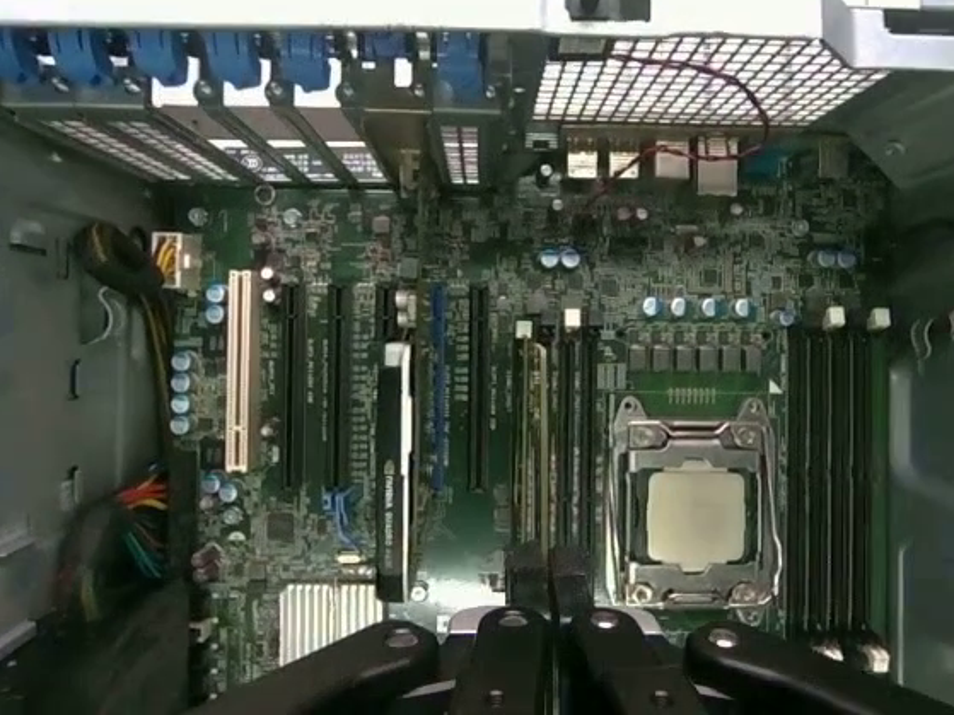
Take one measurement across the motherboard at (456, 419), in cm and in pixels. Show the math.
True size ~ 31.7 cm
Opposite edges: (179, 440), (885, 389)
Apparent size = sqrt((885 - 179)**2 + (440 - 389)**2) = 708 px
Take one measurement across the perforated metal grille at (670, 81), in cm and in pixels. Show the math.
True size ~ 11.1 cm
Opposite edges: (541, 81), (876, 81)
Apparent size = 876 - 541 = 335 px
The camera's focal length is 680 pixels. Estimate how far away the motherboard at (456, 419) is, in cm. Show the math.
Depth = focal length * true size / apparent size = 680 * 31.7 / 708 = 30.4 cm
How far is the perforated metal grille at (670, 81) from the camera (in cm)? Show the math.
Depth = focal length * true size / apparent size = 680 * 11.1 / 335 = 22.5 cm
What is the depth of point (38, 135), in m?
0.216
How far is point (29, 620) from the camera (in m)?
0.215
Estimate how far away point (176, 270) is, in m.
0.275
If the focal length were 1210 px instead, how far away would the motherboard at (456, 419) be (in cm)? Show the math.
Depth = focal length * true size / apparent size = 1210 * 31.7 / 708 = 54.2 cm
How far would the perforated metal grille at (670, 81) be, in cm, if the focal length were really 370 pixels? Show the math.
Depth = focal length * true size / apparent size = 370 * 11.1 / 335 = 12.3 cm
